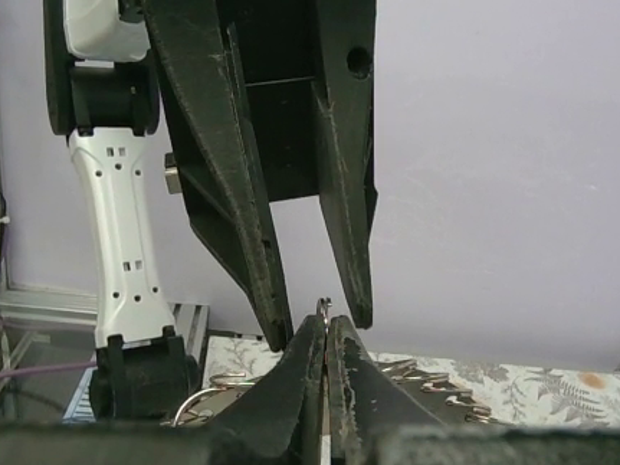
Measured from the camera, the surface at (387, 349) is 0.898 m away.
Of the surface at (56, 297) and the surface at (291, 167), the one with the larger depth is the surface at (56, 297).
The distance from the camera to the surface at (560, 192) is 0.808 m.
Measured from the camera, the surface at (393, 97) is 0.741 m away.
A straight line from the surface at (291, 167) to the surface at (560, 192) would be 0.700 m long.
